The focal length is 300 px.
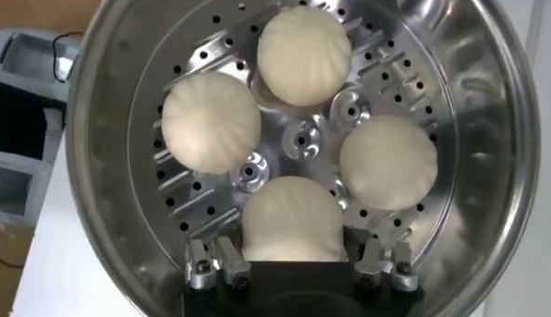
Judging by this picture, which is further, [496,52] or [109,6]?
[496,52]

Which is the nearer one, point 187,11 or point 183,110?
point 183,110

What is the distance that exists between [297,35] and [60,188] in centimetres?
35.3

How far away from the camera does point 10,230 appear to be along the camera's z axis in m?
0.97

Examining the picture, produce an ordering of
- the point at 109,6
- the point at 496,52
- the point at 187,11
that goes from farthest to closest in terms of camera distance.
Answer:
the point at 187,11, the point at 496,52, the point at 109,6

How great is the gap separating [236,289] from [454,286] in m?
0.15

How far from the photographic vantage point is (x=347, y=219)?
0.842 ft

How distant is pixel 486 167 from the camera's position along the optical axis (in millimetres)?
217

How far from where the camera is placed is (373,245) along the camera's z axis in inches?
7.06

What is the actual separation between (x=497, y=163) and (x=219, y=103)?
198mm

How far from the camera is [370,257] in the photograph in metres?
0.17

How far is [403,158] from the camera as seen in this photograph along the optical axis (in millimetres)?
215

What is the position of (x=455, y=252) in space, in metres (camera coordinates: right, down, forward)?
(0.133, 0.070, 0.221)

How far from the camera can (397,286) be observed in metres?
0.15

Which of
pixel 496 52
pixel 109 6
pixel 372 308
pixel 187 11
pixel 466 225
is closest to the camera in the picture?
pixel 372 308

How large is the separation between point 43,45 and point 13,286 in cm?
76.0

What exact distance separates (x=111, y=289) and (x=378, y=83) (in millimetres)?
389

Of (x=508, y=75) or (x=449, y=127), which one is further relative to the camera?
(x=449, y=127)

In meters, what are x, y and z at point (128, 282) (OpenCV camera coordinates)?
(-0.086, 0.072, 0.176)

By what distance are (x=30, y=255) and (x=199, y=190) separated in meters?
0.28

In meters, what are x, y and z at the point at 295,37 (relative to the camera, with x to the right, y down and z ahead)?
(0.014, -0.087, 0.217)

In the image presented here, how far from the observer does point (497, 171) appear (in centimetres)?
20.6

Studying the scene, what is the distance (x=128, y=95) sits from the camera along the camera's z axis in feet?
0.77
